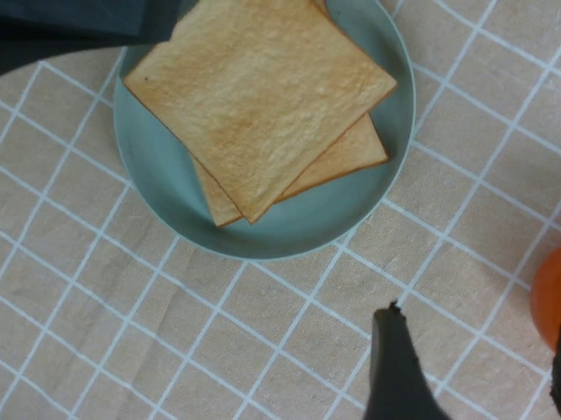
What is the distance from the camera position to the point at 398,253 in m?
0.339

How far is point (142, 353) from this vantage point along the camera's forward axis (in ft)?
1.183

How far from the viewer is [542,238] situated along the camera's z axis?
326mm

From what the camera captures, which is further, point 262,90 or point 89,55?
point 89,55

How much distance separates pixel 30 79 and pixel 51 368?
20.3cm

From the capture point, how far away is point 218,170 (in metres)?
0.319

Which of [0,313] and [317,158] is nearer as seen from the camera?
[317,158]

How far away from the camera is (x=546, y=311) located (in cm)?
28.6

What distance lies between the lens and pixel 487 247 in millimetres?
329

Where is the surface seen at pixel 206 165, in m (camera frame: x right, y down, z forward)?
(-0.045, -0.027, 0.321)

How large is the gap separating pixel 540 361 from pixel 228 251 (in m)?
0.201

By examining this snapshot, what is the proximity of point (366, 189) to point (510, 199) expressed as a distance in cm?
8.7

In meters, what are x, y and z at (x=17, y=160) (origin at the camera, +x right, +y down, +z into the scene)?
(-0.183, -0.035, 0.369)

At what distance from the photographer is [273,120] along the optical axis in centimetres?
31.6

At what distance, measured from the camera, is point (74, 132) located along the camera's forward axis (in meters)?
0.363

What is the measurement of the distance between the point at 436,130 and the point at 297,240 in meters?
0.111

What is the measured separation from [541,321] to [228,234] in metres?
0.188

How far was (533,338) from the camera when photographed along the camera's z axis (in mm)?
325

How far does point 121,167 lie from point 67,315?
4.32 inches

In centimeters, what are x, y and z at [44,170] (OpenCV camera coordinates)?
(-16.3, -2.8, 36.6)

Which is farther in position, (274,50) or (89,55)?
(89,55)
